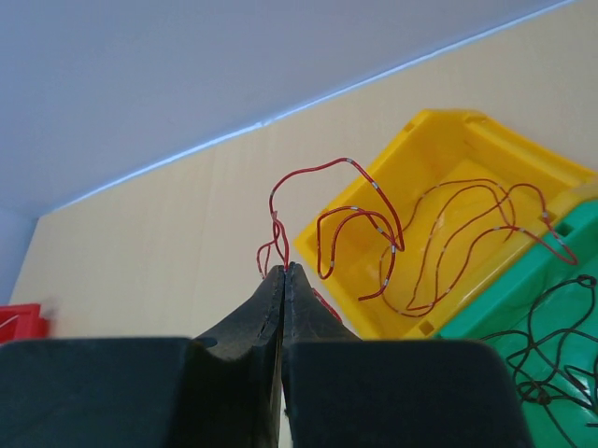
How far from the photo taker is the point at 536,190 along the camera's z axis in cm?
25.9

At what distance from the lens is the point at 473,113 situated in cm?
28.4

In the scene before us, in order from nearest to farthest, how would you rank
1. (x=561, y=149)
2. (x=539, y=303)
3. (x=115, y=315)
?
1. (x=539, y=303)
2. (x=561, y=149)
3. (x=115, y=315)

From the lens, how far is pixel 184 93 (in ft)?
1.478

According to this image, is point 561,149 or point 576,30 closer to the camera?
point 561,149

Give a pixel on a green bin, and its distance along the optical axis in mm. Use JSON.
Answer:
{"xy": [551, 317], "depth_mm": 241}

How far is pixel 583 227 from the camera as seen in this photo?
0.189 meters

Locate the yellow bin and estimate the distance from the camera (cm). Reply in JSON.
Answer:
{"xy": [467, 149], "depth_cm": 30.1}

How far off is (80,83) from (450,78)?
419 millimetres

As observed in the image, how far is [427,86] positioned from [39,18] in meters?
0.391

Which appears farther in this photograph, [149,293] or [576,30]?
[149,293]

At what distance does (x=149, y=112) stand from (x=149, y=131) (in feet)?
0.134

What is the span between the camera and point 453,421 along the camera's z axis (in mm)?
29

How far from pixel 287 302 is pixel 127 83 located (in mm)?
436

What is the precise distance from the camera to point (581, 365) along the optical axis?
22.5cm

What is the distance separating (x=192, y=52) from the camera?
0.396 metres

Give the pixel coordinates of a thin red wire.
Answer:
(327, 165)

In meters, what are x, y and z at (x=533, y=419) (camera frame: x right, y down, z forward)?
(0.145, 0.120, 0.227)

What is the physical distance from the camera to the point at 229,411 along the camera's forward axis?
0.162ft

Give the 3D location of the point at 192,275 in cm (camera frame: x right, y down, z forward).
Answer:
(-13.1, 5.9, 44.7)
